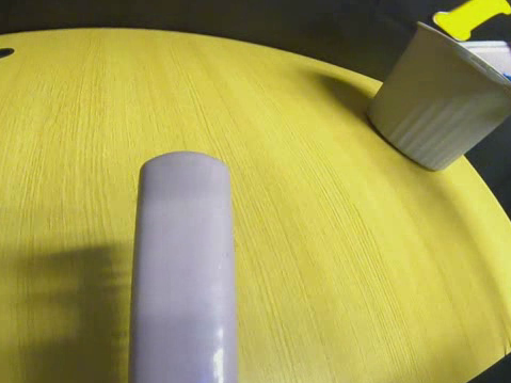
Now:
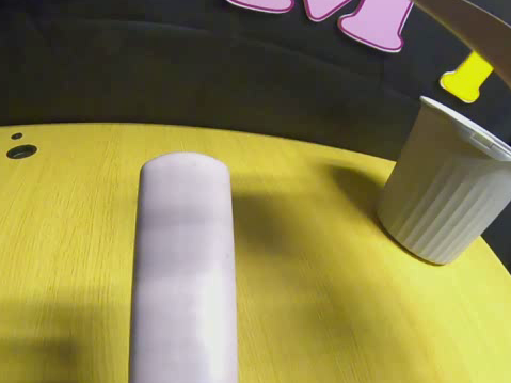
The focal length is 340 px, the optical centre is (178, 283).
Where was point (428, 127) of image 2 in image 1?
[425, 50]
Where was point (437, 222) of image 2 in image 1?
[429, 130]
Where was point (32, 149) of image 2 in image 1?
[8, 51]
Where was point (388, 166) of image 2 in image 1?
[376, 84]
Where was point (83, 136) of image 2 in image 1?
[65, 41]
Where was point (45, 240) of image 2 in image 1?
[33, 130]
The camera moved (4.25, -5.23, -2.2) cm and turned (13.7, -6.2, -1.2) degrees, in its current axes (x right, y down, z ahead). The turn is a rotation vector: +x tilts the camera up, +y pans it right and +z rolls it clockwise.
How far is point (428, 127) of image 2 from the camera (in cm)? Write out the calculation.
Same point in image 1: (425, 50)
Lens distortion: too large to triangulate
Estimated depth ≈ 34.0 cm
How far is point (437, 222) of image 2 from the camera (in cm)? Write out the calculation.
Same point in image 1: (429, 130)
Lens distortion: too large to triangulate
Estimated depth ≈ 39.1 cm
